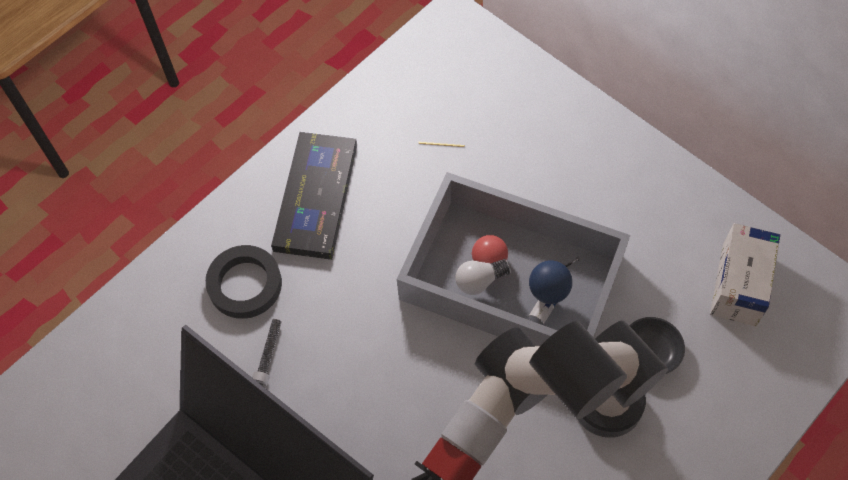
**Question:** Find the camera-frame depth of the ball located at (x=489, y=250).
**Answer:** It's roughly 1.62 m from the lens.

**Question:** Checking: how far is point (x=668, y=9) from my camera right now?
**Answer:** Maybe 1.72 m.

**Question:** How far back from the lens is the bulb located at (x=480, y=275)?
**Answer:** That's 1.58 m.

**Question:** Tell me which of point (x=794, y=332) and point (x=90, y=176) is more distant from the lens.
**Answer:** That's point (x=90, y=176).

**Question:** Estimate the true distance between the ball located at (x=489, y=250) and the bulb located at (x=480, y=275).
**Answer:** 0.05 m

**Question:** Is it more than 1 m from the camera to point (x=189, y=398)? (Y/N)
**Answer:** Y

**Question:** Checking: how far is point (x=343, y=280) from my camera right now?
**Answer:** Roughly 1.67 m from the viewpoint.

